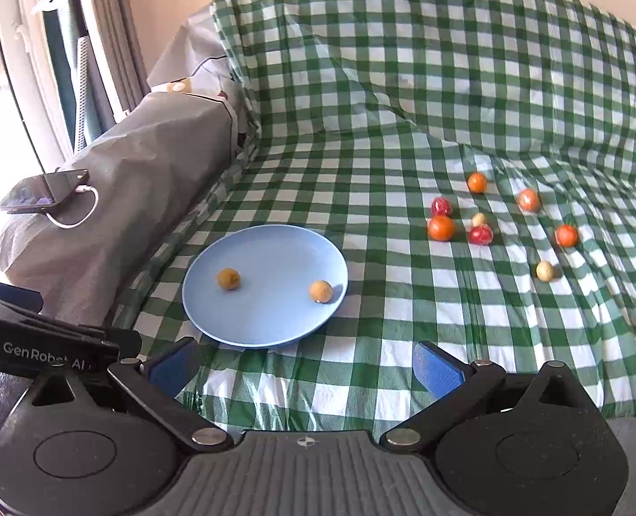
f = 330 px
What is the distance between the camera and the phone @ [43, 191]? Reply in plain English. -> The phone @ [43, 191] has a depth from the camera of 31.0 cm.
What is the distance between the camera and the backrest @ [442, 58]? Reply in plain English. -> The backrest @ [442, 58] has a depth from the camera of 55.4 cm.
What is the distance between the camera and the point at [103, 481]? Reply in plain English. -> The point at [103, 481] has a depth from the camera of 3.6 cm.
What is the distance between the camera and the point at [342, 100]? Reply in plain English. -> The point at [342, 100] has a depth from the camera of 64.5 cm.
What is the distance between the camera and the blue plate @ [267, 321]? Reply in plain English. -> The blue plate @ [267, 321] has a depth from the camera of 35.9 cm.
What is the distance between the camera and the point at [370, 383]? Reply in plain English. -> The point at [370, 383] has a depth from the camera of 30.2 cm.
